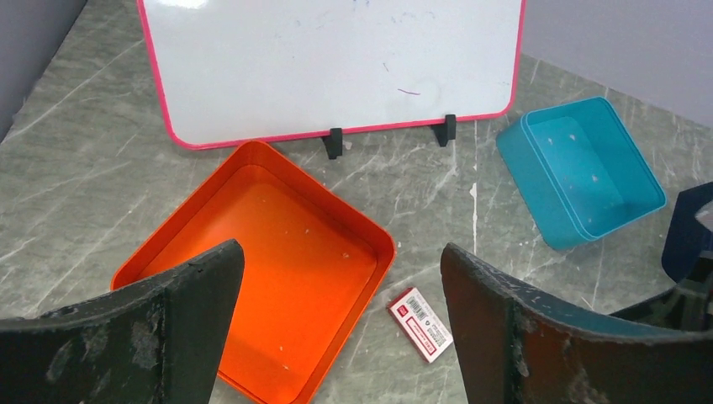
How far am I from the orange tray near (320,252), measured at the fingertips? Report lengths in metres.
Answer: That's about 0.24 meters.
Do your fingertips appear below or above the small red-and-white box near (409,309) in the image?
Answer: The fingertips appear above the small red-and-white box near (409,309) in the image.
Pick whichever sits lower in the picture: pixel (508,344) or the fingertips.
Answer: In the picture, pixel (508,344) appears lower than the fingertips.
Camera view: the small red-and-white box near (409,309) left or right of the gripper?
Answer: From what I can see, right.
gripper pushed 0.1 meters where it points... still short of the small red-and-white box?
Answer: no
